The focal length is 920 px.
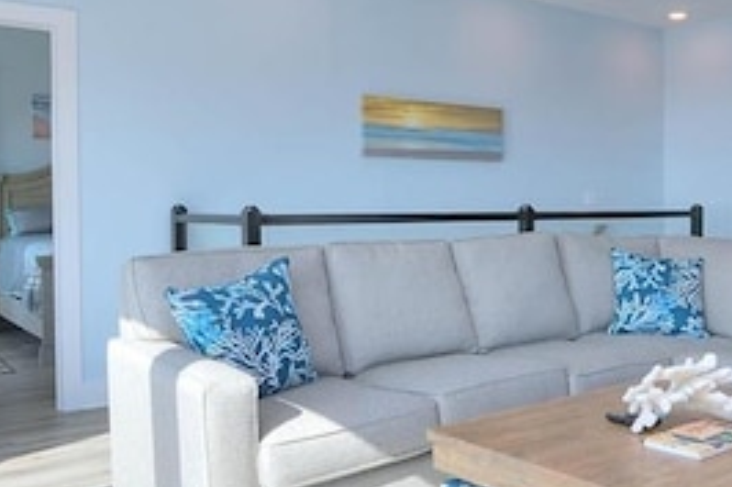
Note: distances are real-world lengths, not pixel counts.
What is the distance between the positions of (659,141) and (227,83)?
12.5 feet

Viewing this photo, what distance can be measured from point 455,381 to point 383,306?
21.1 inches

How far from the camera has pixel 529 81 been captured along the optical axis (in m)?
6.74

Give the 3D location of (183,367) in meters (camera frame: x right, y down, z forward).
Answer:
(-0.49, 0.35, 2.65)

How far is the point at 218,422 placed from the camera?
244 cm

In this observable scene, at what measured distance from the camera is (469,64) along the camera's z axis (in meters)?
6.43

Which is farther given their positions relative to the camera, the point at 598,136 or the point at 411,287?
the point at 598,136

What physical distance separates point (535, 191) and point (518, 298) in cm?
313

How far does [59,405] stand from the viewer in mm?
5002

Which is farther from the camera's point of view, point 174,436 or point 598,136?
point 598,136

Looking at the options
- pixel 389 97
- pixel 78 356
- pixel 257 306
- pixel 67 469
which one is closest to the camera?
pixel 257 306

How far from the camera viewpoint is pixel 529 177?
22.1 ft

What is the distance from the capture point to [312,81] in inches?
226

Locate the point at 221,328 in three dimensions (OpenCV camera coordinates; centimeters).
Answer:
(-43, 27, 292)

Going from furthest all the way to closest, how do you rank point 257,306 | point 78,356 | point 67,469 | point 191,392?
point 78,356
point 67,469
point 257,306
point 191,392

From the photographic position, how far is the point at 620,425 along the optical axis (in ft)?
7.06

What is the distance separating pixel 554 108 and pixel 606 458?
5272 mm

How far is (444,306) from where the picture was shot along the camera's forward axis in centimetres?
361

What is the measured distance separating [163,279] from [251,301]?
0.33 m

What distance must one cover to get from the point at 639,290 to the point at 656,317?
0.52 feet

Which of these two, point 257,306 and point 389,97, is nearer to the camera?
point 257,306

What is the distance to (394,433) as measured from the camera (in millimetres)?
2702

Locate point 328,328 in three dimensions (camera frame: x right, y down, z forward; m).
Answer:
(-0.12, 0.31, 3.36)
